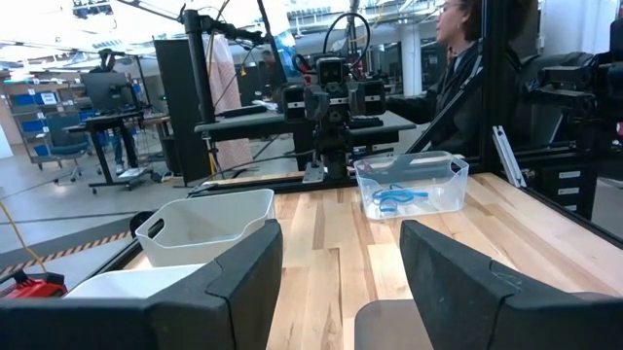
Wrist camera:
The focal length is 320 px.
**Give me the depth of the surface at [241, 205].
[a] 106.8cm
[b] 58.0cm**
[b] 58.0cm

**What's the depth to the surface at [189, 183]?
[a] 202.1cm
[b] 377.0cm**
[b] 377.0cm

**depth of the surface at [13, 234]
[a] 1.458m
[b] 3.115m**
[b] 3.115m

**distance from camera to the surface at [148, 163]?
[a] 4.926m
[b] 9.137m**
[a] 4.926m

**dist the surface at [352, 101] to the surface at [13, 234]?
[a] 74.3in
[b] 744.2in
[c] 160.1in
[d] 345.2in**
[c] 160.1in

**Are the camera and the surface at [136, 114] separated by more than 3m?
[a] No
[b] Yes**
[b] Yes

